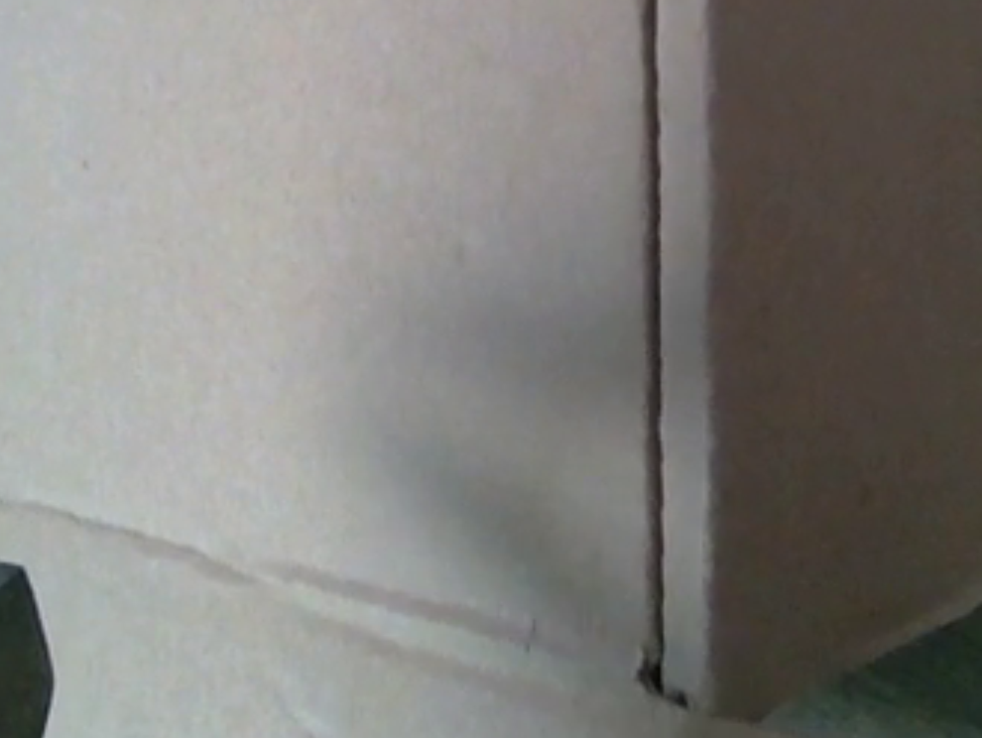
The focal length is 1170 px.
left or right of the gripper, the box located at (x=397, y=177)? Left, as far as I can tell.
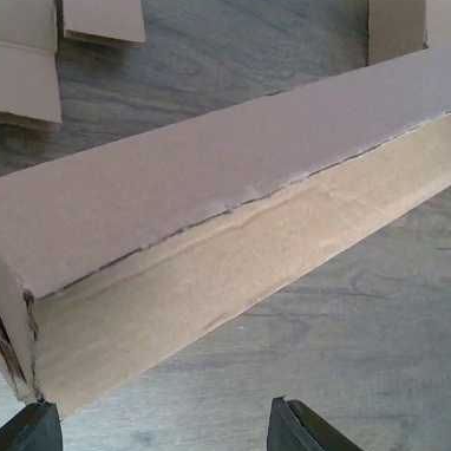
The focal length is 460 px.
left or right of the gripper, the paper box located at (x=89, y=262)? Left, as far as I can tell.
